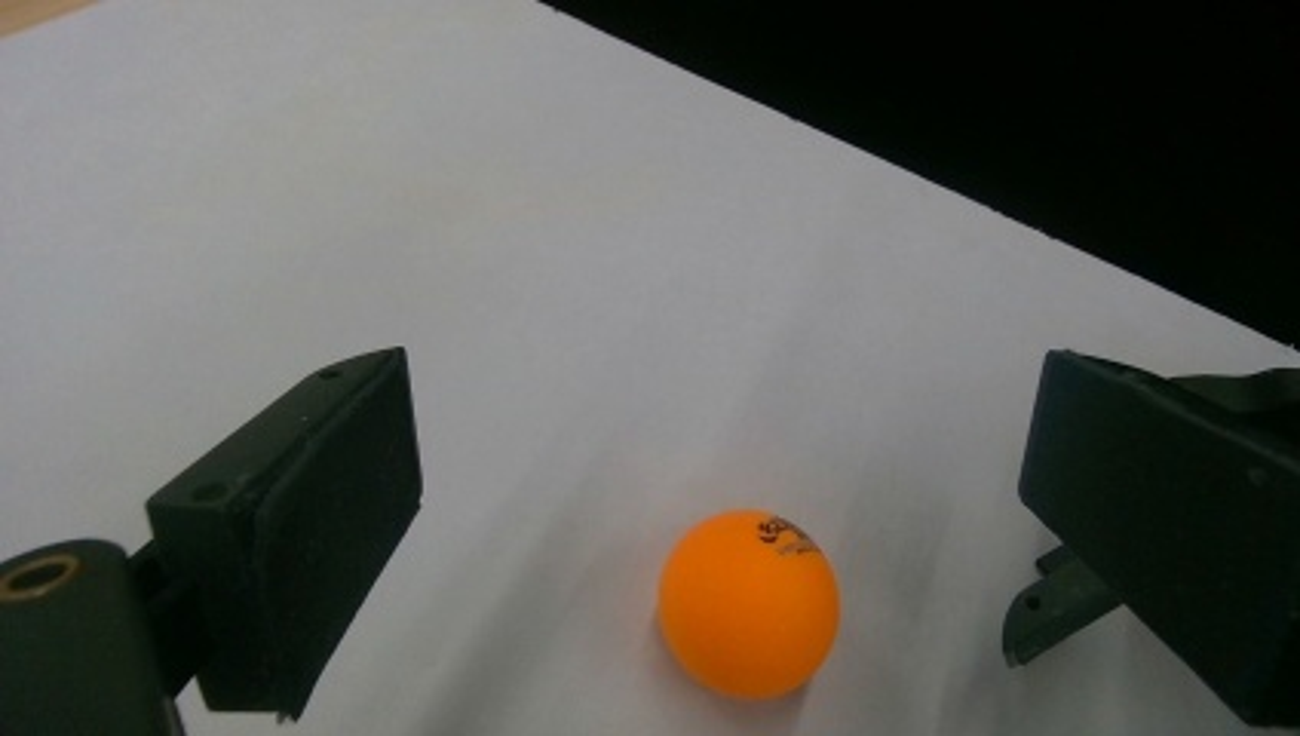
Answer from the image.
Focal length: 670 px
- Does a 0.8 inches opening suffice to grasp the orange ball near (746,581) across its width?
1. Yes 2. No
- 2
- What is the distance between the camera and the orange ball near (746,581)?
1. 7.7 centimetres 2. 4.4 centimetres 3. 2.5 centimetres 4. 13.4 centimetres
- 4
